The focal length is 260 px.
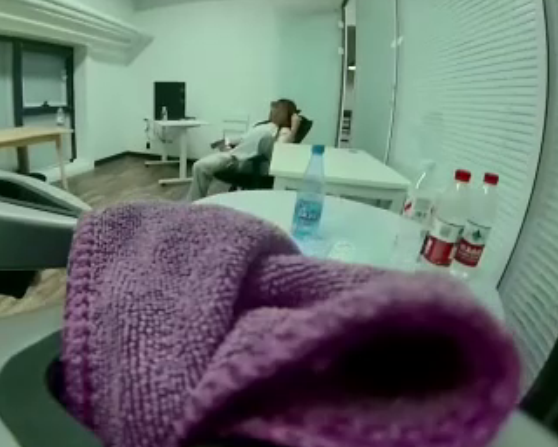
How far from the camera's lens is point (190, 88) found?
3.402m

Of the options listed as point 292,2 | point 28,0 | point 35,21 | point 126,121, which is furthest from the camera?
point 126,121

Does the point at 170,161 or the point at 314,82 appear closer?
the point at 314,82

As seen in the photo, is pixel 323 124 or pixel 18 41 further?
pixel 323 124

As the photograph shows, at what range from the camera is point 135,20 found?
293.5 centimetres

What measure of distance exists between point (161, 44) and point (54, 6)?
1.909 metres

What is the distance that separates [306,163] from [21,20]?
3.206 meters

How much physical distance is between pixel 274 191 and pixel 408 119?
90.2cm

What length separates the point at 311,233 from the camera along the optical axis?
694 mm

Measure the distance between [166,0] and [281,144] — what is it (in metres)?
3.327

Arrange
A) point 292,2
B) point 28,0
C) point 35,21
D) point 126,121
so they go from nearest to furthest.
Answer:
point 28,0, point 35,21, point 292,2, point 126,121

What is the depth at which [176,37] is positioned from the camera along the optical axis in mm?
3091

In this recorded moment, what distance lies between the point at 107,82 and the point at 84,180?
1639 millimetres

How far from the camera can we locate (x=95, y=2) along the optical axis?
2.055 meters

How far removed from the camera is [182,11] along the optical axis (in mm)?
2924

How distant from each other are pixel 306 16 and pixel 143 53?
2546 millimetres

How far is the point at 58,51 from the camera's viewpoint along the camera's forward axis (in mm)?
2154

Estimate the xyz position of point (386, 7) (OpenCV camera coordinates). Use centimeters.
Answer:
(84.8, -133.6, 148.8)

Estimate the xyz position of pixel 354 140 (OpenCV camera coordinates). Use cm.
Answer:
(74.5, -74.3, 254.6)

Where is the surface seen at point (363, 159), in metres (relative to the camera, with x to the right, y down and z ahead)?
(0.499, -0.345, 1.577)

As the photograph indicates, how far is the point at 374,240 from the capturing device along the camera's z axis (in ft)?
2.481

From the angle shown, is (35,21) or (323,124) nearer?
(35,21)

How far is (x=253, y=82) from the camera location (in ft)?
11.032
